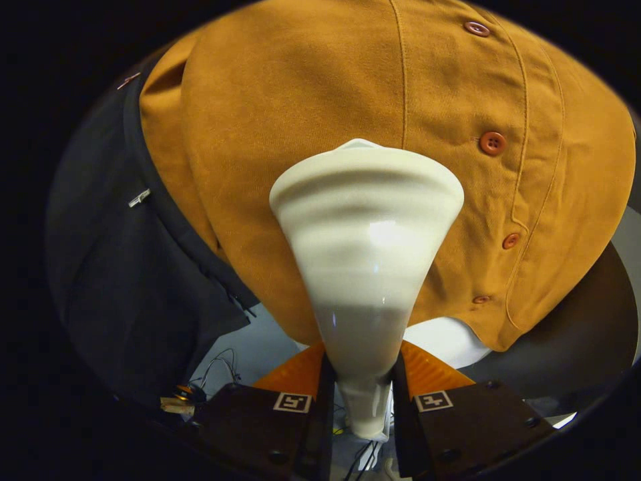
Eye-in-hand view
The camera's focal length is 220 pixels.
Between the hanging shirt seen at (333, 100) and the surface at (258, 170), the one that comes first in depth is the hanging shirt seen at (333, 100).
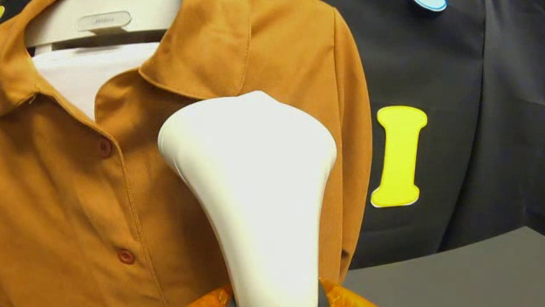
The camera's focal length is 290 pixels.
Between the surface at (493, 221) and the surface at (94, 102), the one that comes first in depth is the surface at (94, 102).
